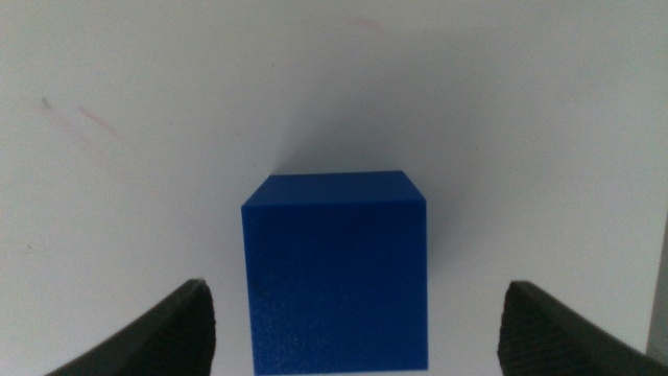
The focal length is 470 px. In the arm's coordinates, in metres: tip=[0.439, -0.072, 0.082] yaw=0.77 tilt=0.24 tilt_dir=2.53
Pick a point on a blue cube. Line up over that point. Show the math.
Blue cube: pixel (334, 273)
Going straight down, the gripper lands at: (360, 290)
Error right in the image: about -0.007 m
Error up in the image: about 0.006 m
Image right, in the arm's axes = (cos(yaw), sin(yaw)) = (cos(0.77), sin(0.77)) = (0.718, 0.696)
Image up, in the arm's axes = (-sin(yaw), cos(yaw)) = (-0.696, 0.718)
Move = error right * image right + error up * image up = -0.007 * (0.718, 0.696) + 0.006 * (-0.696, 0.718) = (-0.009, -0.001) m
Target = tip + move = (0.439, -0.072) + (-0.009, -0.001) = (0.430, -0.073) m
Distance to move = sqrt((-0.009)^2 + (-0.001)^2) = 0.009 m
Lined up already (within 0.02 m)? 0.009 < 0.02, so yes
